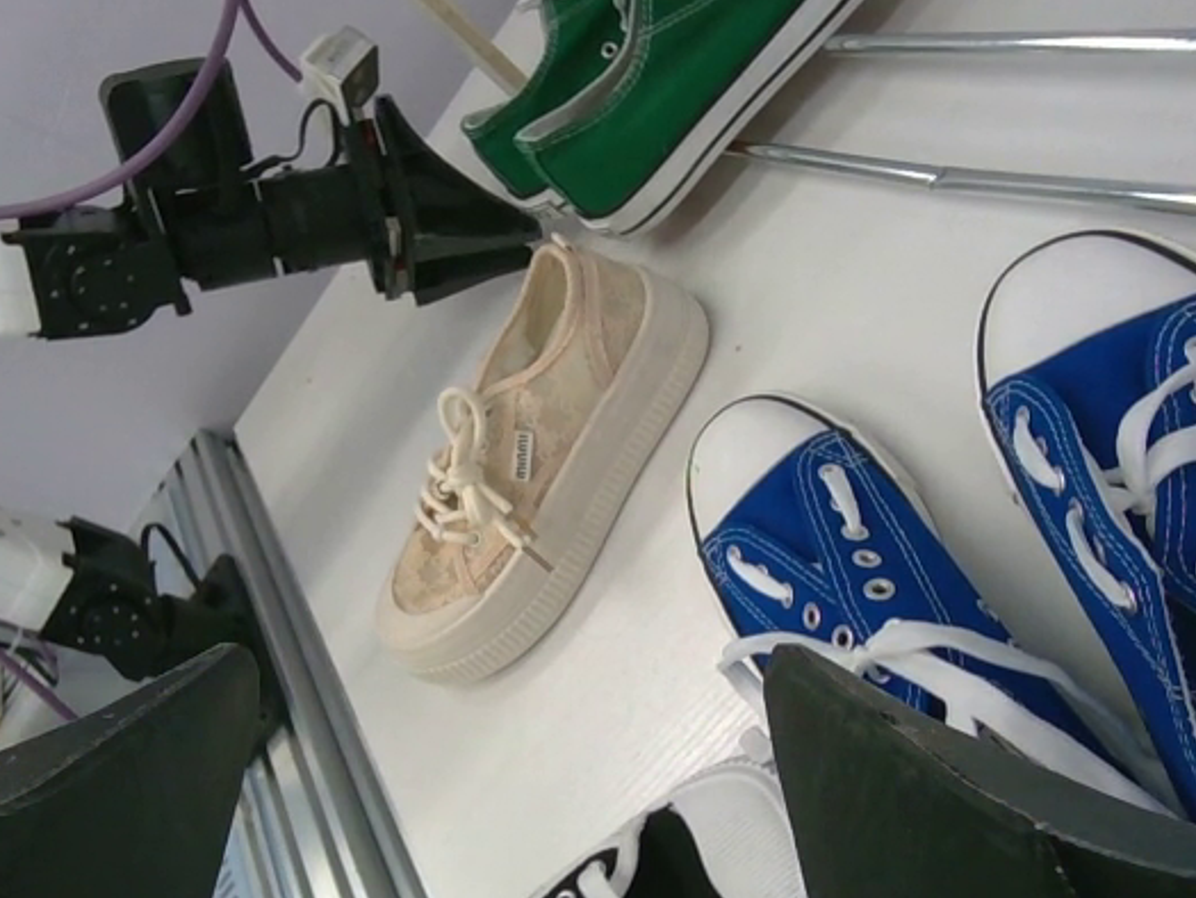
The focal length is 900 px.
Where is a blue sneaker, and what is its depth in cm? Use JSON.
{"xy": [1115, 354], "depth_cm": 28.0}
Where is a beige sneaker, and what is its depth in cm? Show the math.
Position in the image: (593, 365)
Opposite edges: (411, 669), (635, 267)
Apparent size = sqrt((635 - 411)^2 + (669 - 267)^2) = 460 px
True size: about 23.6 cm
Depth = focal length * true size / apparent size = 900 * 23.6 / 460 = 46.2 cm
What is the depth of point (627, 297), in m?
0.43
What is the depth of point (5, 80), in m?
0.68
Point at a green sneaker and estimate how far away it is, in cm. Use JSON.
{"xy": [705, 58], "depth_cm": 43.7}
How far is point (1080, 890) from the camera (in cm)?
6.7
